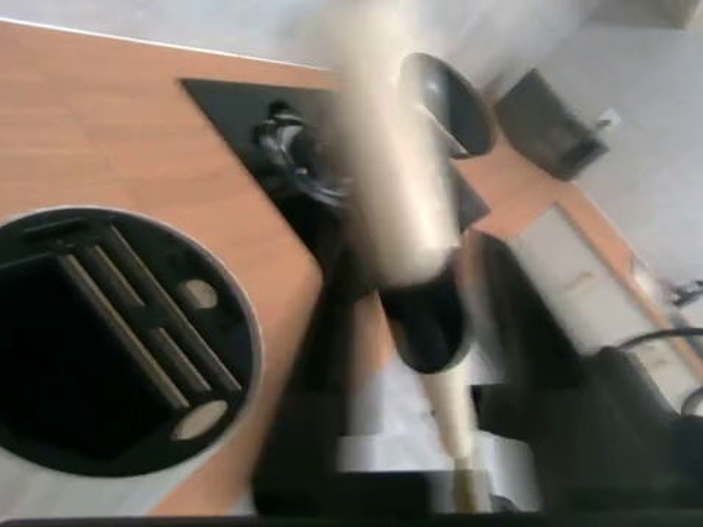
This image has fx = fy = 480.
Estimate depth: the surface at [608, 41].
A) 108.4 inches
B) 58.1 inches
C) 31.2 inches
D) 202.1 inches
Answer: B
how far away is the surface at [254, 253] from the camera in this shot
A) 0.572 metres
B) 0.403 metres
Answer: A
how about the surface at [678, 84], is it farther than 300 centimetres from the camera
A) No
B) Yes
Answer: A
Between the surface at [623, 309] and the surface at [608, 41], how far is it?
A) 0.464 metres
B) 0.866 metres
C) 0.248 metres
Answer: B
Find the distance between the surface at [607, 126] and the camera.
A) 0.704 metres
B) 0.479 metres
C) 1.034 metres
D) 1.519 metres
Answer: D
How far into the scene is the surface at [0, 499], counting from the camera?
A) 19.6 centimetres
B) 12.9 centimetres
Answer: A
